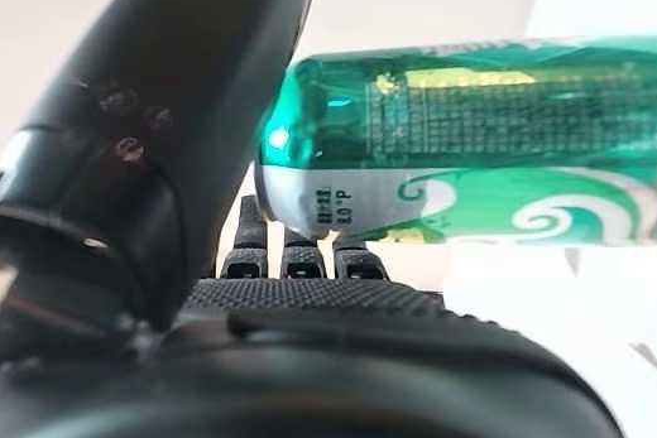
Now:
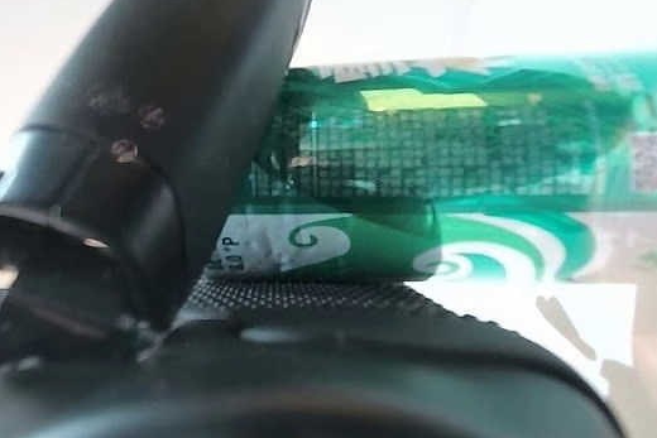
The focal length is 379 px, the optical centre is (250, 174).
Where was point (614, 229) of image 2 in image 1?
out of view
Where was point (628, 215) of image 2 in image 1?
out of view
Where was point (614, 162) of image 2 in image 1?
out of view
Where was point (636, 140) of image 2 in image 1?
out of view
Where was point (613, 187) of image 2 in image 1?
out of view
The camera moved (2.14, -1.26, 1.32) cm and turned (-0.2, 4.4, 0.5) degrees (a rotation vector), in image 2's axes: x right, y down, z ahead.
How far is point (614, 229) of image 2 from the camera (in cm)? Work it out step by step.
Same point in image 1: out of view, so can't triangulate
Depth by eye: about 7.8 cm
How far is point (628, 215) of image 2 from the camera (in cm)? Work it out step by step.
Same point in image 1: out of view, so can't triangulate
Depth by eye: about 7.8 cm
